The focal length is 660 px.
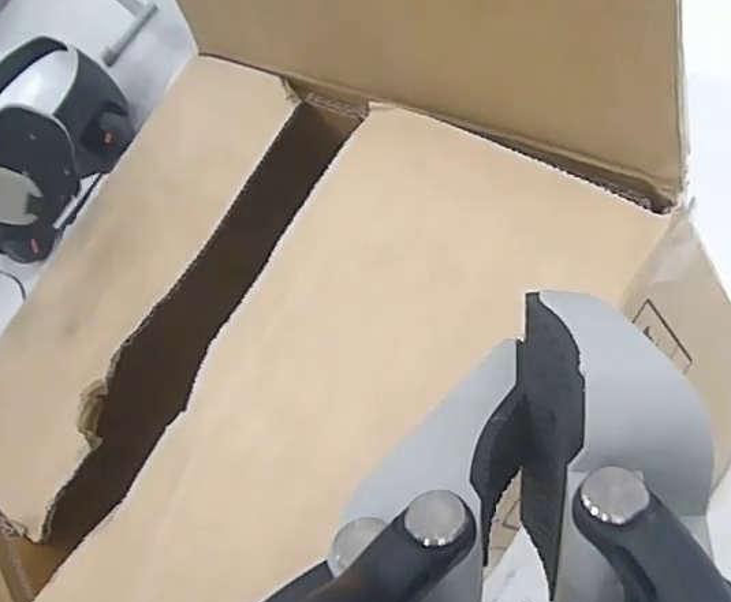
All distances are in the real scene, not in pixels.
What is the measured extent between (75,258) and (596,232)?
0.936ft

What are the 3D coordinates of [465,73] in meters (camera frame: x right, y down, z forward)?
(0.028, -0.069, 0.200)

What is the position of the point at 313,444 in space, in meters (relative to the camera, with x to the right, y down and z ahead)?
(-0.016, 0.041, 0.194)

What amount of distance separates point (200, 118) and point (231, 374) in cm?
16.0

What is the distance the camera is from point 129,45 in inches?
105.65

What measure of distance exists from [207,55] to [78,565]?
0.251 meters

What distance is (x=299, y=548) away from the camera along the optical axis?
181 millimetres

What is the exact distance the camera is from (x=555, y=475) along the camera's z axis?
0.324ft

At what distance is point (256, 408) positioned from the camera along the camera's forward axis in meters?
0.216

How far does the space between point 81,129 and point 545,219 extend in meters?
2.279

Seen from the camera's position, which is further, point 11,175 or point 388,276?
point 11,175

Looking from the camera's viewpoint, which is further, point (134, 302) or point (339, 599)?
point (134, 302)

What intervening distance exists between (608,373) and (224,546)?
14.4cm

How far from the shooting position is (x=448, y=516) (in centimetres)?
8.3

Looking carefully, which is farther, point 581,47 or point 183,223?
point 183,223

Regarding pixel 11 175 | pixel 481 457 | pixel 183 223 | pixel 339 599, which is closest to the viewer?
pixel 339 599

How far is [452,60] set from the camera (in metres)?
0.202

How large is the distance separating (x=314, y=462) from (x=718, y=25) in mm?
363

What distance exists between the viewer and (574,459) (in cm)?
9.0

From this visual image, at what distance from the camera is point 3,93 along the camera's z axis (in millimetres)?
2267

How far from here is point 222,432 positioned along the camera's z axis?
22.1 cm

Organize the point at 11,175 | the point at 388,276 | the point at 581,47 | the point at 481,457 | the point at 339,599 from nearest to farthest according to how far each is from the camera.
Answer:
the point at 339,599, the point at 481,457, the point at 581,47, the point at 388,276, the point at 11,175

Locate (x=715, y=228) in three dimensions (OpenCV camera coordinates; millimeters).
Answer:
(179, -40, 318)
